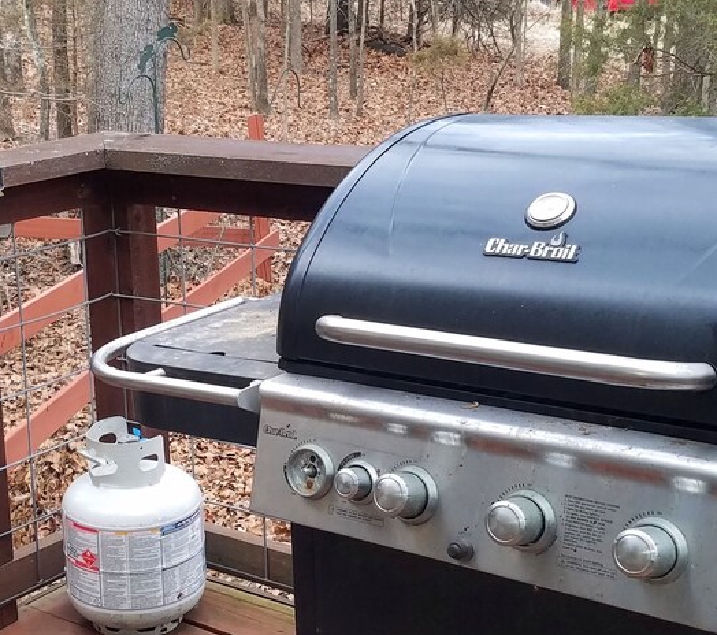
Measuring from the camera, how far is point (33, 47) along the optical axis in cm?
882

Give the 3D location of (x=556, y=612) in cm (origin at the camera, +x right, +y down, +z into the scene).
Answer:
(22, 33, 132)

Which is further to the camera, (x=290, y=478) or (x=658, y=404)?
(x=290, y=478)

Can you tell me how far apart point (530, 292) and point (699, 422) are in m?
0.23

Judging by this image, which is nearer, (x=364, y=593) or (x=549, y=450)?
(x=549, y=450)

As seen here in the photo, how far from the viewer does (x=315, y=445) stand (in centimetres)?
141

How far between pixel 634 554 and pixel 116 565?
1629 millimetres

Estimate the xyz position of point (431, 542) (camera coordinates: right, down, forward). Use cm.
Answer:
(8, 25, 133)

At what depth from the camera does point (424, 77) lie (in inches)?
661

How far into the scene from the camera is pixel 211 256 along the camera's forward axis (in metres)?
8.57

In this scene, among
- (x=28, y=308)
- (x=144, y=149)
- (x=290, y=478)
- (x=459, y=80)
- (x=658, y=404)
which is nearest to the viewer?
(x=658, y=404)

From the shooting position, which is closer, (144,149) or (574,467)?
(574,467)

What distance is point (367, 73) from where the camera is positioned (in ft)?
58.6

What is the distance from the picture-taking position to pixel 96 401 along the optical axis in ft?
9.39

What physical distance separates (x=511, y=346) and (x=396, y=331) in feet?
0.50

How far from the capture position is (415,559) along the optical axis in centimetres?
143

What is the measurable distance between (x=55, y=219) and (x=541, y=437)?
5.73m

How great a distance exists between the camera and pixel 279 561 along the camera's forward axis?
279 centimetres

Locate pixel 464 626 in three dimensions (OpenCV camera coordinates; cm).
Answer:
(13, 37, 141)

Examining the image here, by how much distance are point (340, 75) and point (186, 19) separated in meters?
3.55

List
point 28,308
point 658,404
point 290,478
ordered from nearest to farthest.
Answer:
1. point 658,404
2. point 290,478
3. point 28,308

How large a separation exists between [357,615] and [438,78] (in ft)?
49.5

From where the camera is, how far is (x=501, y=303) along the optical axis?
127 centimetres
